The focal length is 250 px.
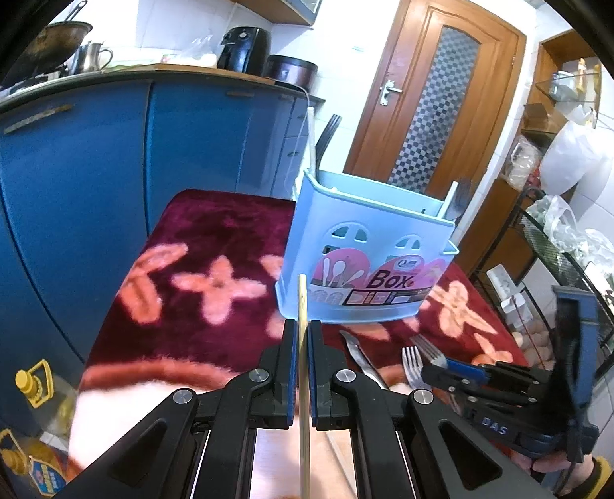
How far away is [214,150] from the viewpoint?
0.75 meters

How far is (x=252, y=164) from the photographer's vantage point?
104.1 centimetres

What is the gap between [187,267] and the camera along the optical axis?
26.5 centimetres

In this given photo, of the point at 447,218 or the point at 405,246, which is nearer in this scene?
the point at 405,246

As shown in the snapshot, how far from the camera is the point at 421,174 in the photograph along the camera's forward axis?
4.628ft

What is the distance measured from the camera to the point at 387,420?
0.180 ft

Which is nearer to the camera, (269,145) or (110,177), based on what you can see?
(110,177)

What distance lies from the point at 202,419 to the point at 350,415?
0.152ft

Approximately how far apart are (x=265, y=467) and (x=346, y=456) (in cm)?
6.1

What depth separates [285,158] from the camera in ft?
4.40

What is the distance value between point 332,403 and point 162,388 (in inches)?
5.76

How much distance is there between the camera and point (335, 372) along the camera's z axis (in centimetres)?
8.0

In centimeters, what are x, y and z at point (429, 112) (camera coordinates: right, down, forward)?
(74.2, -84.6, 119.8)

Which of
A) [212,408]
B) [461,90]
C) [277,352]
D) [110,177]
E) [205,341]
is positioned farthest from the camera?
[461,90]

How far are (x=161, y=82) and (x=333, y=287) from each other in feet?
1.96

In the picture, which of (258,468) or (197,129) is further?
(197,129)

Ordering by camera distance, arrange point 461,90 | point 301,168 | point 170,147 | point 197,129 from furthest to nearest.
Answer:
point 301,168
point 461,90
point 197,129
point 170,147

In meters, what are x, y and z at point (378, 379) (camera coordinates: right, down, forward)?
(0.065, 0.117, 0.194)

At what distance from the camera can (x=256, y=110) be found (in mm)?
852

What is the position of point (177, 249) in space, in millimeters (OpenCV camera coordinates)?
(-165, -2, 285)

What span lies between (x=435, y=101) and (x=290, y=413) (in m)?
1.64

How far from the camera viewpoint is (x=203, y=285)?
24.9 centimetres

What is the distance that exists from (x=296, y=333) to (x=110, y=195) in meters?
0.58
